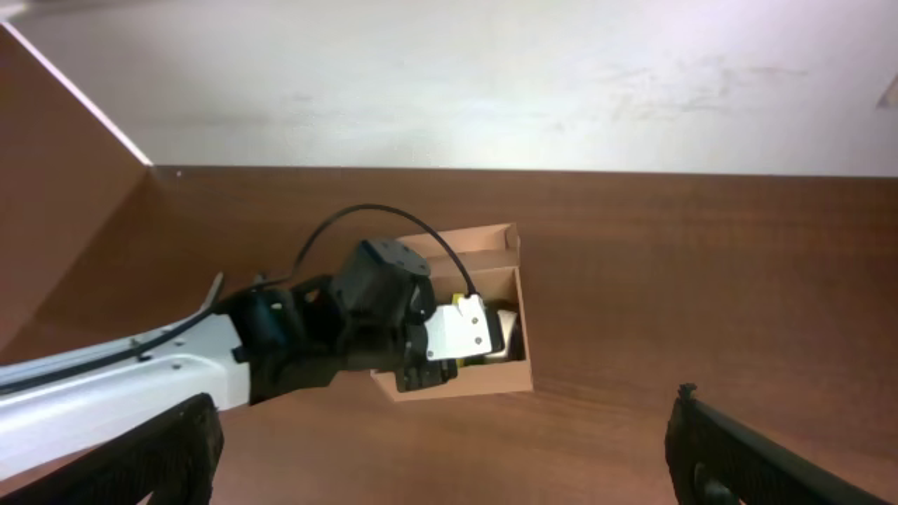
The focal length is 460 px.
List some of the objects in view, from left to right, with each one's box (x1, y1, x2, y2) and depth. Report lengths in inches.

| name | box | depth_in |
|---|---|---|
| brown cardboard box | [372, 224, 533, 401] | 27.6 |
| white object | [425, 295, 491, 361] | 17.9 |

